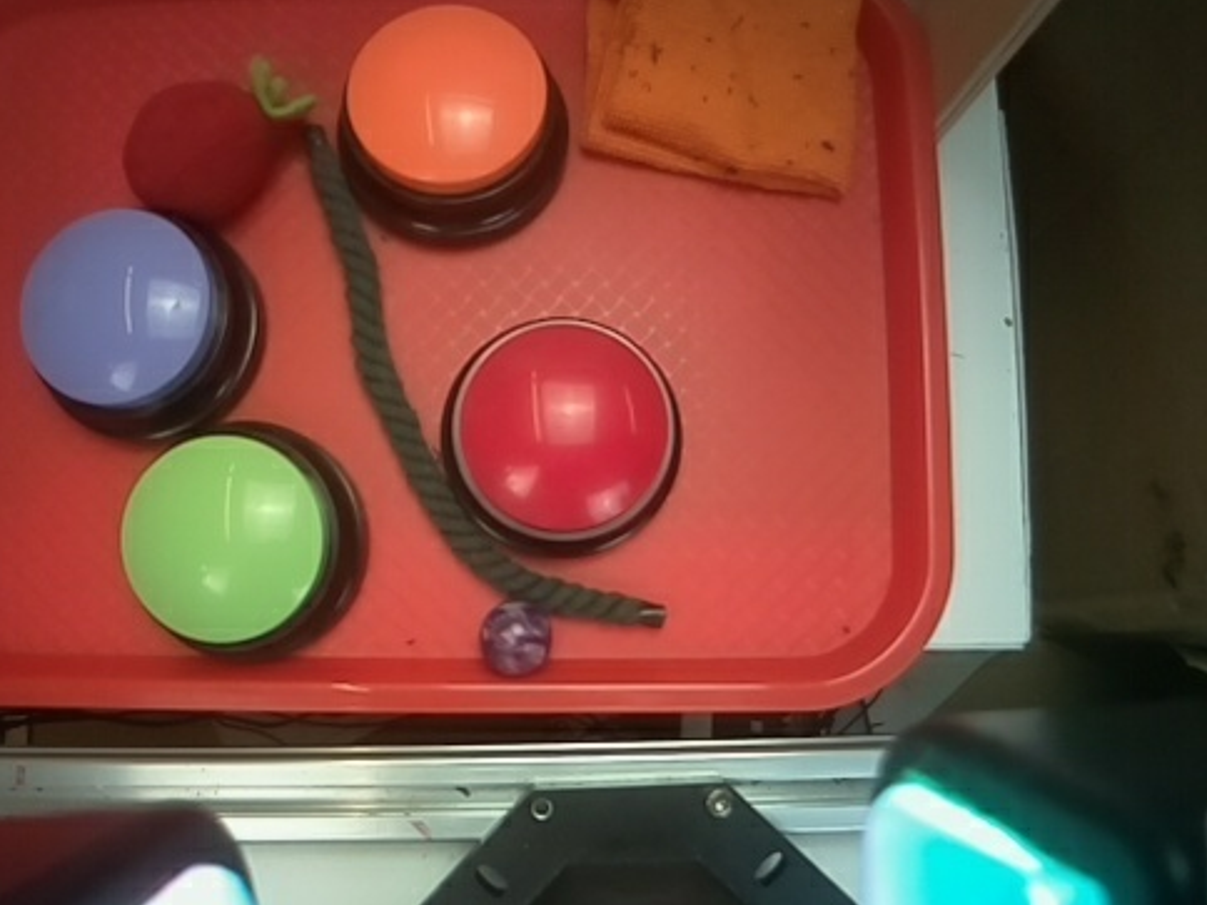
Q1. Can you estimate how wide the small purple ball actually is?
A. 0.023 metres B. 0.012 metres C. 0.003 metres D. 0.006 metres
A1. A

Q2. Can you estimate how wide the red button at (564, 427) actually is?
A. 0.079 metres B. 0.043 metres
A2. A

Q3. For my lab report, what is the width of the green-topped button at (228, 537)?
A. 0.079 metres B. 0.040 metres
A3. A

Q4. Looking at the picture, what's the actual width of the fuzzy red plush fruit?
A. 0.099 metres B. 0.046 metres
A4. B

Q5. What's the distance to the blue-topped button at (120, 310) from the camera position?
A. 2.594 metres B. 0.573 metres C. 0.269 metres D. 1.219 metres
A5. C

